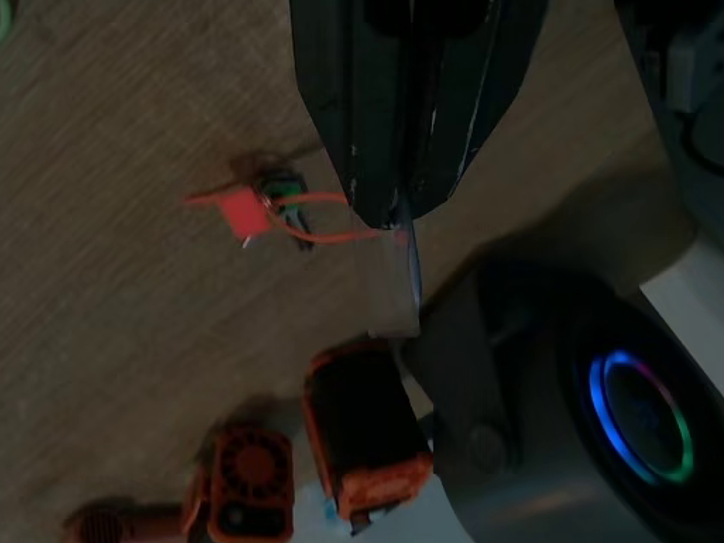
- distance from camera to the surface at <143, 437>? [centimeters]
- About 41.1 centimeters from the camera.
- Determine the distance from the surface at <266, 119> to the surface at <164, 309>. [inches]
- Somewhere around 5.4 inches.
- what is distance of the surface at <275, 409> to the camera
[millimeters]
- I'd say 435 millimeters.
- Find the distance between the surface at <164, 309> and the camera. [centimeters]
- Looks like 33.3 centimeters.
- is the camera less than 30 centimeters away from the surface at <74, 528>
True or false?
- false
